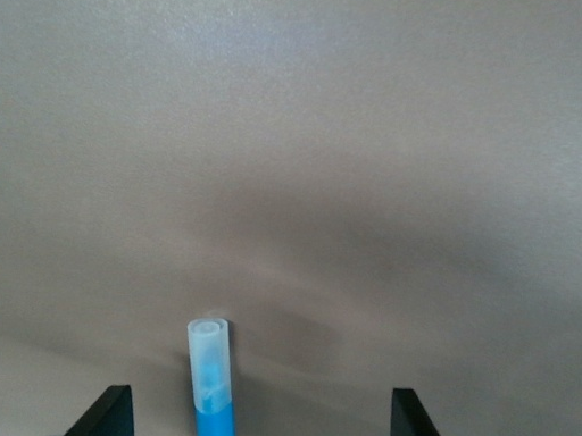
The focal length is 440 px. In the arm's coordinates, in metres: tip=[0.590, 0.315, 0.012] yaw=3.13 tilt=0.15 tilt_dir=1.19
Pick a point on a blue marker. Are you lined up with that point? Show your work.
Blue marker: at (213, 420)
Where the gripper would land: (271, 373)
Offset right in the picture ≈ -0.023 m
Offset up in the picture ≈ -0.016 m
Picture right, in the arm's axes = (cos(yaw), sin(yaw)) = (cos(3.13), sin(3.13)) = (-1.000, 0.012)
Picture up, in the arm's axes = (-sin(yaw), cos(yaw)) = (-0.012, -1.000)
Move = offset right × picture right + offset up × picture up = -0.023 × (-1.000, 0.012) + (-0.016) × (-0.012, -1.000) = (0.023, 0.016) m
Goal = tip + move = (0.590, 0.315) + (0.023, 0.016) = (0.613, 0.331) m
Length of the move = √(0.023² + 0.016²) = 0.028 m
Lined up (within 0.02 m)? 0.028 ≥ 0.02, so no
